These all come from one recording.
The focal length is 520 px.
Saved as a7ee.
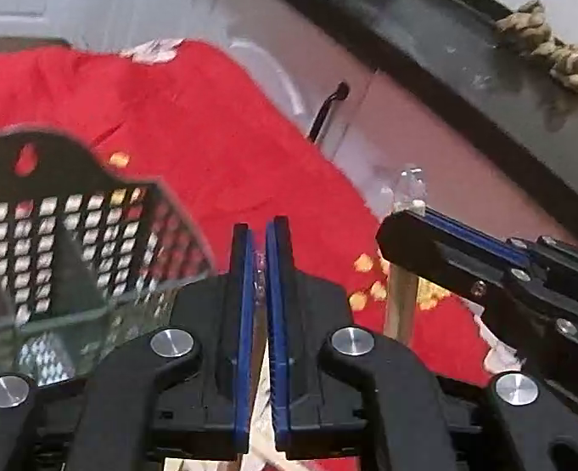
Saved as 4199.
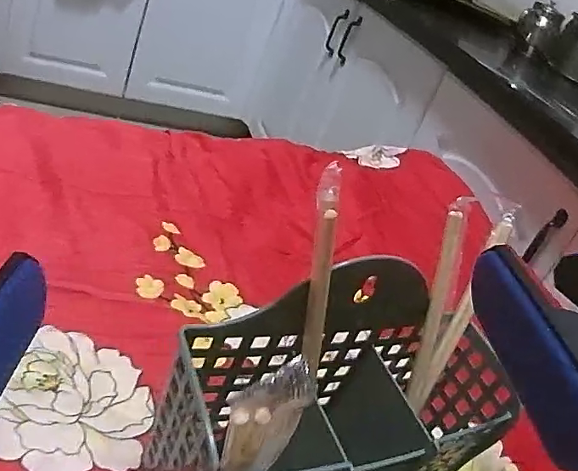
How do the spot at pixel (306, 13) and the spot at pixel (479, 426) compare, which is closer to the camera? The spot at pixel (479, 426)
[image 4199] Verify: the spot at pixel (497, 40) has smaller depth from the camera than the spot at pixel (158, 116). Yes
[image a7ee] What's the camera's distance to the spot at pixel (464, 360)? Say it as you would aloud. Eighteen inches
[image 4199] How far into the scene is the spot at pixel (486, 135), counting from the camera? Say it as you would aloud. Thirty inches
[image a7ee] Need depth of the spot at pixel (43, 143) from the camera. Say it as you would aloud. Ten inches
